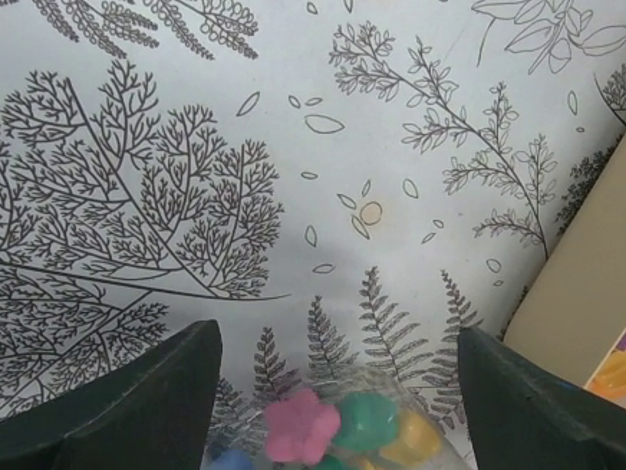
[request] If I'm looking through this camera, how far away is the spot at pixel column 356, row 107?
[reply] 14.9 centimeters
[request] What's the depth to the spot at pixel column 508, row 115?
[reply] 17.1 centimeters
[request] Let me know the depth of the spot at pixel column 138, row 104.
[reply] 12.8 centimeters
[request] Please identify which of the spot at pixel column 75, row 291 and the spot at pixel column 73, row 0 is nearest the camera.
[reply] the spot at pixel column 73, row 0
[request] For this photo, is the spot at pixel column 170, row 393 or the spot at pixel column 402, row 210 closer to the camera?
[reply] the spot at pixel column 170, row 393
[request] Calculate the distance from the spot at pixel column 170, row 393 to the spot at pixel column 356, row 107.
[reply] 8.5 centimeters
